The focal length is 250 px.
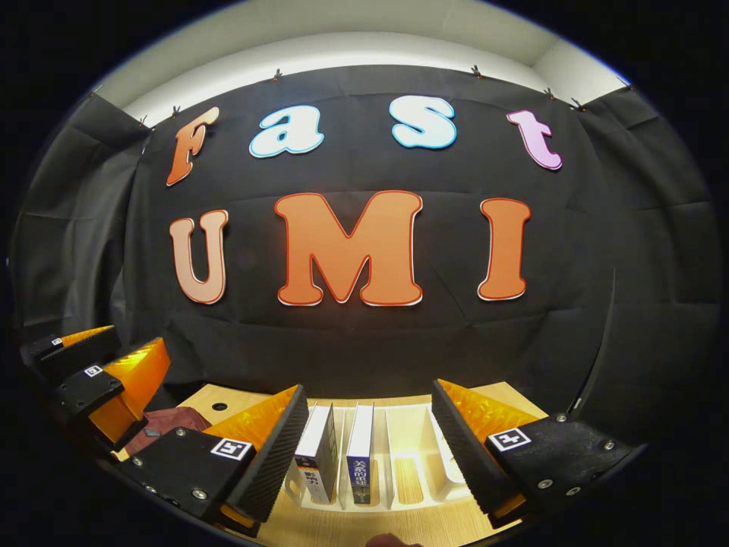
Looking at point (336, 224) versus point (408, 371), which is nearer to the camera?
point (336, 224)

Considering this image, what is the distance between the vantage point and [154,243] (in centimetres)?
59.7

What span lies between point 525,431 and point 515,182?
66.2cm

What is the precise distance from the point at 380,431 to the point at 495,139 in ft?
2.77

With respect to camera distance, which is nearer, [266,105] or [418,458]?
[418,458]

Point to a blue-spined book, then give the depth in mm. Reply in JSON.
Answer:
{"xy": [360, 455], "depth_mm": 220}

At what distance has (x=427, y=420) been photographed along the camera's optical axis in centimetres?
36.8

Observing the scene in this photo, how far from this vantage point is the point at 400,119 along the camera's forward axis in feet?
1.71

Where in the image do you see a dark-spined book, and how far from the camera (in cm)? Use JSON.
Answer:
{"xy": [318, 455], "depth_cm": 23.0}

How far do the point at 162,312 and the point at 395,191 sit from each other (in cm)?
88.2

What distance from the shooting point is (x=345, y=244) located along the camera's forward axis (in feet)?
1.77

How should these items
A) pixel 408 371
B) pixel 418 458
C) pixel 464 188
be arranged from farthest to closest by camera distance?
pixel 408 371 > pixel 464 188 > pixel 418 458

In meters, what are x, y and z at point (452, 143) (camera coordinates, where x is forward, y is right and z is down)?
(0.516, 0.228, -0.378)

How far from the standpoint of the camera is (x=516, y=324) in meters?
0.58

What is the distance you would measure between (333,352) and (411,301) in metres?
0.25

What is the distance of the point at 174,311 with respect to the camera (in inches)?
25.33

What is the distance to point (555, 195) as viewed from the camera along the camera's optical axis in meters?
0.51

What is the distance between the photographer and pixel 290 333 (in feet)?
1.97

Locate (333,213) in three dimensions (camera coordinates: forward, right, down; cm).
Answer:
(53.7, -6.9, -15.6)
